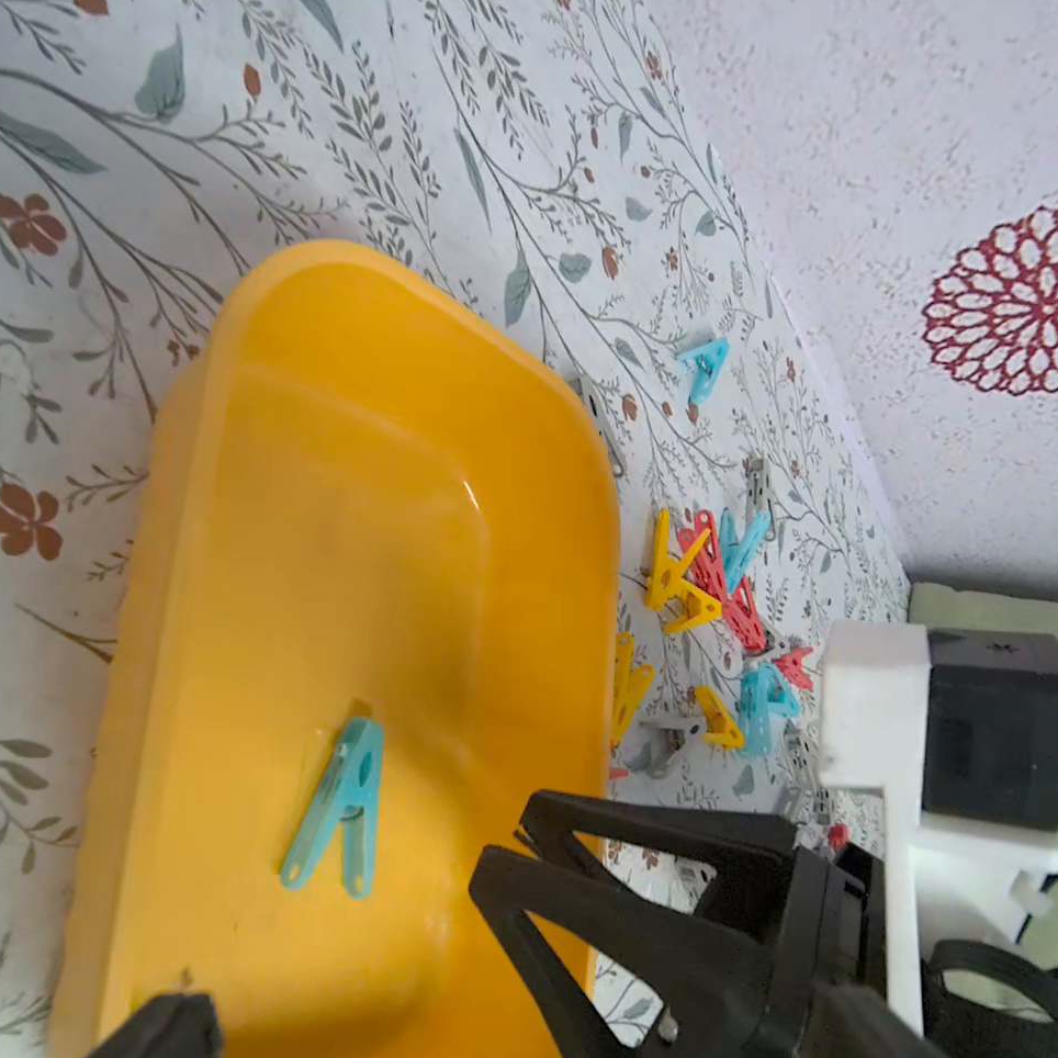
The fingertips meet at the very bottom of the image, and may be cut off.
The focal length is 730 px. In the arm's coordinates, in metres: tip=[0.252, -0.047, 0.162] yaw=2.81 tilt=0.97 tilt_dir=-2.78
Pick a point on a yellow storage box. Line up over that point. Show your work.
Yellow storage box: pixel (350, 510)
Where the gripper would land: (90, 848)
Gap right in the image: about 0.073 m
Gap up in the image: about 0.098 m
Image right, in the arm's axes = (cos(yaw), sin(yaw)) = (cos(2.81), sin(2.81)) = (-0.946, 0.326)
Image up, in the arm's axes = (-sin(yaw), cos(yaw)) = (-0.326, -0.946)
Move = gap right * image right + gap up * image up = 0.073 * (-0.946, 0.326) + 0.098 * (-0.326, -0.946) = (-0.101, -0.069) m
Target = tip + move = (0.252, -0.047) + (-0.101, -0.069) = (0.151, -0.116) m
Distance to move = sqrt((-0.101)^2 + (-0.069)^2) = 0.122 m
Already lined up (within 0.02 m)? 0.122 >= 0.02, so no
